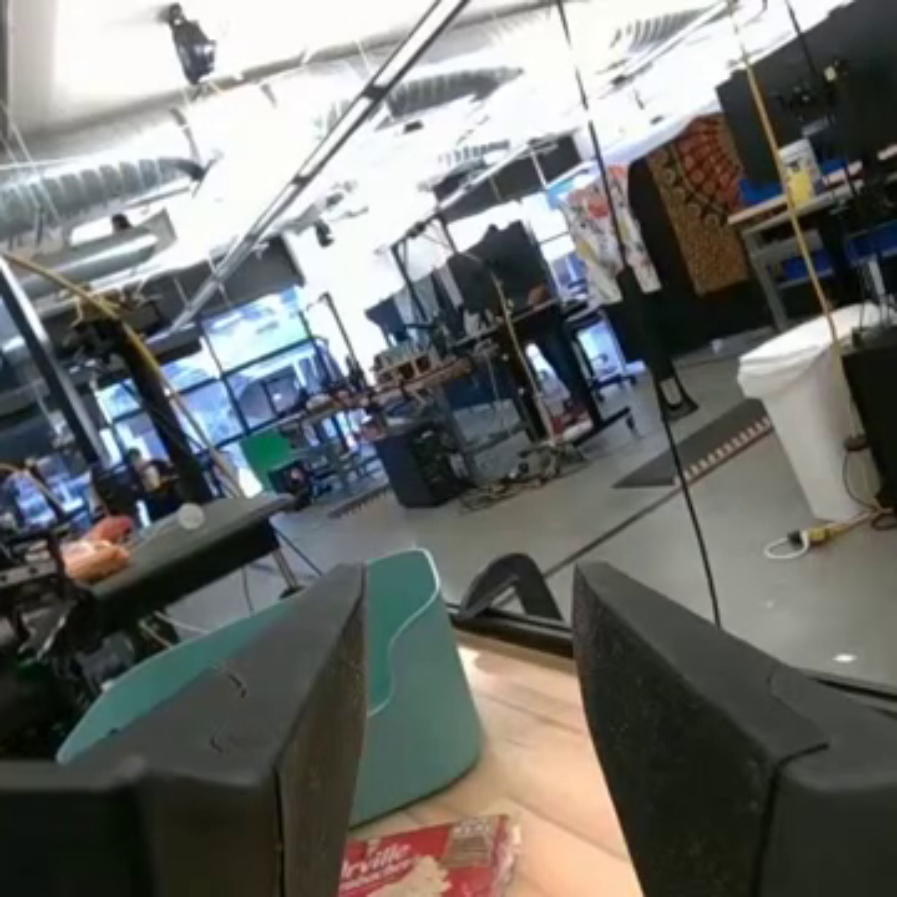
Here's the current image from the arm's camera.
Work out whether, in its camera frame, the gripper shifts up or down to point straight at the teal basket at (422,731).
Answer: down
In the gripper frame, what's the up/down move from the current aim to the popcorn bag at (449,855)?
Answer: down: 30.6 cm
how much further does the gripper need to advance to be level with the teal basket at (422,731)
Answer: 31.3 cm
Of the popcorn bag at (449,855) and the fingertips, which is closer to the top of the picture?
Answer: the fingertips
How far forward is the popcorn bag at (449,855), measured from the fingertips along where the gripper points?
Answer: 23.9 cm
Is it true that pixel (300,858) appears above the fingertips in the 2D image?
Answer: no
